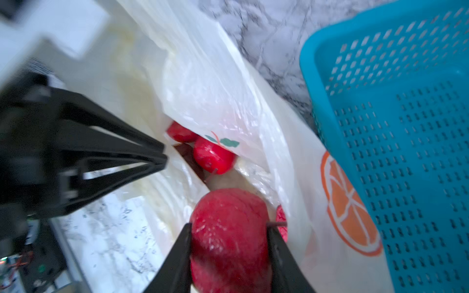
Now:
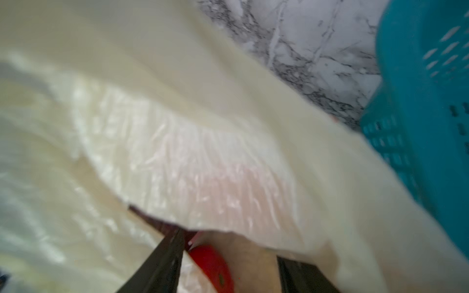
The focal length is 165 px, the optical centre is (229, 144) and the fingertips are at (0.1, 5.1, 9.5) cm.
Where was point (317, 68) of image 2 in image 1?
[286, 81]
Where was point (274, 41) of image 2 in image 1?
[258, 64]
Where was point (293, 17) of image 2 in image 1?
[270, 50]
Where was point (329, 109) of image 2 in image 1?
[294, 105]
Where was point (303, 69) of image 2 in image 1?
[277, 82]
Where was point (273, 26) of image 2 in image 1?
[257, 55]
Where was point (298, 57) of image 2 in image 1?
[274, 75]
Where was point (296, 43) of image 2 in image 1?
[272, 66]
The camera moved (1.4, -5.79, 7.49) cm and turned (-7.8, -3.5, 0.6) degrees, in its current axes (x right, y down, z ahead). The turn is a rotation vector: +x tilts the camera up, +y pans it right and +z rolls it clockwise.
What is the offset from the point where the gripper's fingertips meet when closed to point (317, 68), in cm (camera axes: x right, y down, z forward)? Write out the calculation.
Match in image 1: (286, 81)
Lens distortion: small, but non-square pixels can throw off triangulation
Estimated depth ≈ 17.7 cm
Right of the camera ≈ 9.5 cm
Down from the camera ≈ -7.6 cm
Offset = (right, down, depth) − fingertips = (9.5, -7.6, 17.7) − (0.1, 5.1, 9.5) = (9.4, -12.7, 8.2) cm
Between the fingers? no
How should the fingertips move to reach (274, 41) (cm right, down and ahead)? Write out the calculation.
Match in image 1: (258, 64)
Lens distortion: small
Without the rotation = (258, 64) rotated by (7.8, 3.5, -0.6) degrees = (270, 32)
Shift in y = 32 − 41 = -9 px, too small to triangulate
Estimated depth ≈ 19.1 cm
Right of the camera ≈ 5.2 cm
Down from the camera ≈ -11.1 cm
Offset = (right, down, depth) − fingertips = (5.2, -11.1, 19.1) − (0.1, 5.1, 9.5) = (5.1, -16.2, 9.6) cm
Between the fingers? no
